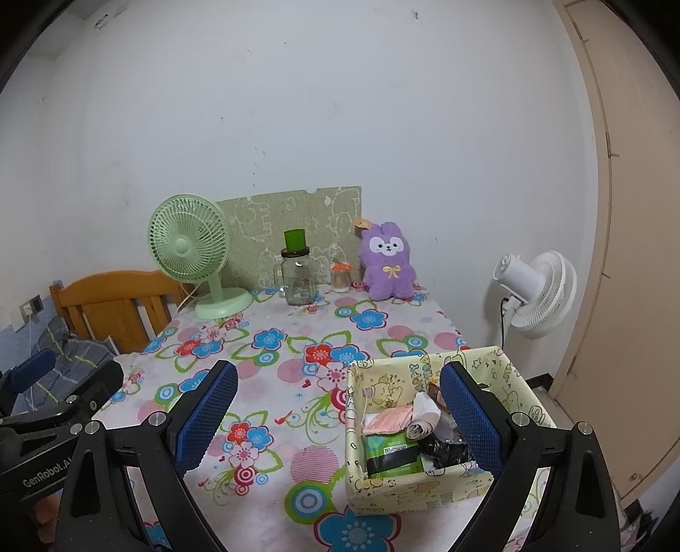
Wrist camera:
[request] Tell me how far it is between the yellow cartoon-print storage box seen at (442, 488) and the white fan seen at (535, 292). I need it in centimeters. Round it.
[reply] 69
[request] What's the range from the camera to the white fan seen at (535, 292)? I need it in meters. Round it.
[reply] 0.61
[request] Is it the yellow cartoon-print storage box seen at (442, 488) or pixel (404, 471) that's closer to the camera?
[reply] yellow cartoon-print storage box seen at (442, 488)
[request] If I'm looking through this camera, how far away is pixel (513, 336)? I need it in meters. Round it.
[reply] 0.92
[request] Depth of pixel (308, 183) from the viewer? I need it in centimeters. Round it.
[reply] 68
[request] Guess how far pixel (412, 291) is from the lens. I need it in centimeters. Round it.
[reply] 65
